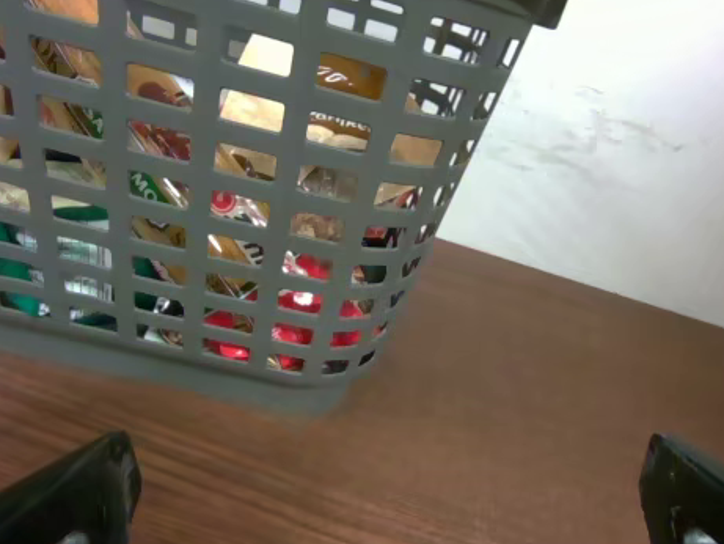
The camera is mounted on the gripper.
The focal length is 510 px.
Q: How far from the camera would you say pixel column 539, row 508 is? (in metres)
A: ~0.310 metres
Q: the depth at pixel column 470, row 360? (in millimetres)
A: ~426 millimetres
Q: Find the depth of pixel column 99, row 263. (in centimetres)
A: ~26.6 centimetres
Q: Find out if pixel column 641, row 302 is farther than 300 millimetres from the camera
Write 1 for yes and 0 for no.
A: 1
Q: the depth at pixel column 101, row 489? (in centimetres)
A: ~8.6 centimetres
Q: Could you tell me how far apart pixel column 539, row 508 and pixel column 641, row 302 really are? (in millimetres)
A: ~398 millimetres
